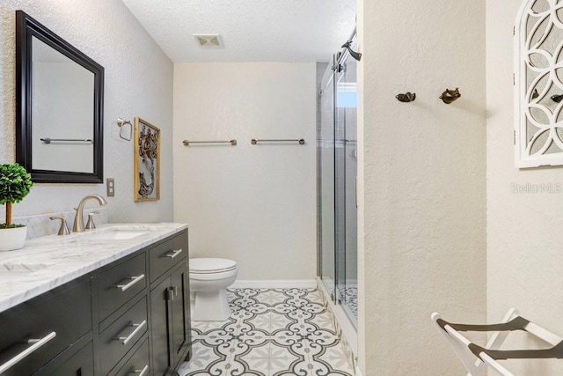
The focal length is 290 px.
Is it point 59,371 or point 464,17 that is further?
point 464,17

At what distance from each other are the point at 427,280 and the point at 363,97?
915 mm

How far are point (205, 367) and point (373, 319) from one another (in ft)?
3.37

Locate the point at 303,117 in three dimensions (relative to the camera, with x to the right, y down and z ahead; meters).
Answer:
(0.23, -0.71, 2.97)

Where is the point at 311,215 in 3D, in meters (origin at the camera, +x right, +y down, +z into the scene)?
(0.31, 0.28, 3.00)

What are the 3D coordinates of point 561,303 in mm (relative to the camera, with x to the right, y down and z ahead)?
(964, 396, 1014)

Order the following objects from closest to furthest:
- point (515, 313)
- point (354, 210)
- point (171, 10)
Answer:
point (515, 313) → point (354, 210) → point (171, 10)

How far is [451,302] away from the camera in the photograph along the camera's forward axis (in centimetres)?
139

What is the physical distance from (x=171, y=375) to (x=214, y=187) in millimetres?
1780

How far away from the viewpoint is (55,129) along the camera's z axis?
4.64ft

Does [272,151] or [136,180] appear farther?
[272,151]

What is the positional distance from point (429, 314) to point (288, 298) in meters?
1.56

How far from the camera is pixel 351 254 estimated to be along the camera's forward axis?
1.97 m

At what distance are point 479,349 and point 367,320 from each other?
50 cm

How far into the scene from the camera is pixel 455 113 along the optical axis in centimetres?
138

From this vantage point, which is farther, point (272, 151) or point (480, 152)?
point (272, 151)

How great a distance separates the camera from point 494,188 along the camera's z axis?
1.34 m

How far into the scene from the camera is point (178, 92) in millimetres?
2963

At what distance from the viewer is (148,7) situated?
6.83 feet

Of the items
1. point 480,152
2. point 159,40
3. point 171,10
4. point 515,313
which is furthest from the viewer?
point 159,40

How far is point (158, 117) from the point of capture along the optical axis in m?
2.61

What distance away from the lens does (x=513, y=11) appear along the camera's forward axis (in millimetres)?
1217

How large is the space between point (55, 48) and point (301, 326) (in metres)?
2.24
